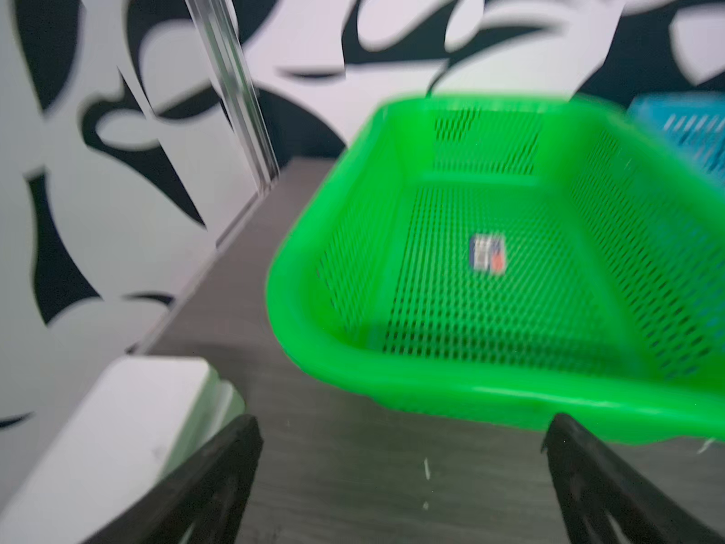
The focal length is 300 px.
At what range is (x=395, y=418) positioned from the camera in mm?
212

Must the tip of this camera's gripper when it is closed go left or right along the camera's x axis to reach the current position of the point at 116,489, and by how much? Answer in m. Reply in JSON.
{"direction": "left", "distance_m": 0.124}

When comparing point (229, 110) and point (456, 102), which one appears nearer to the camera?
point (456, 102)

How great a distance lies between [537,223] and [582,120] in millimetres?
124

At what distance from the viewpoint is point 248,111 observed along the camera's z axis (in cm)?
45.5

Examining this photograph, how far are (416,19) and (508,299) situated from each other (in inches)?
12.96

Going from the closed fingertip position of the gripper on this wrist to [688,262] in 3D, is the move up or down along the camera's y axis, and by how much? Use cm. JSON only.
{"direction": "up", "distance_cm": 5.3}

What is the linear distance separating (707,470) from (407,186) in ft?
1.143

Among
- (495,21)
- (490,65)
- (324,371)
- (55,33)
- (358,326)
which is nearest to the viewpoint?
(324,371)

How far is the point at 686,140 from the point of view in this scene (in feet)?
0.945

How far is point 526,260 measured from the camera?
28.7 cm

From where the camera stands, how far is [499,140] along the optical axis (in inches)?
14.80

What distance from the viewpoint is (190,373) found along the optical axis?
0.628ft

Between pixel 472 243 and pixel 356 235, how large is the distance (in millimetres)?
135

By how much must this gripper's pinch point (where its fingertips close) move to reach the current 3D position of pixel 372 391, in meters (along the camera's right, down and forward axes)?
(-0.006, 0.001, 0.038)

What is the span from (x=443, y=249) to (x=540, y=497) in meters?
0.203

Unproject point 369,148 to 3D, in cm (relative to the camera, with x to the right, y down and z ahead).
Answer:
(0.8, -10.8, 28.0)

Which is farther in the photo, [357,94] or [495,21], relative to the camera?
[357,94]

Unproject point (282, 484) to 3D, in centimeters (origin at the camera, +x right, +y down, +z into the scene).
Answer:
(-4.7, 12.2, 19.7)

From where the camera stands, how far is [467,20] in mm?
340

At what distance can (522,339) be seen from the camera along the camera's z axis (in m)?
0.232

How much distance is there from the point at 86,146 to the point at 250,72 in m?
0.234

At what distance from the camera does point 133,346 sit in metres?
0.344

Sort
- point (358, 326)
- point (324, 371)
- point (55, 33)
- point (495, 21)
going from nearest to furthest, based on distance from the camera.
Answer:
point (324, 371) → point (358, 326) → point (55, 33) → point (495, 21)

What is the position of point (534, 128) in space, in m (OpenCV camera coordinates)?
(0.218, -0.170, 0.357)

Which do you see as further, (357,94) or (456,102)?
(357,94)

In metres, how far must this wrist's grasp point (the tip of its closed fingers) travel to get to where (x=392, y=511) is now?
0.118
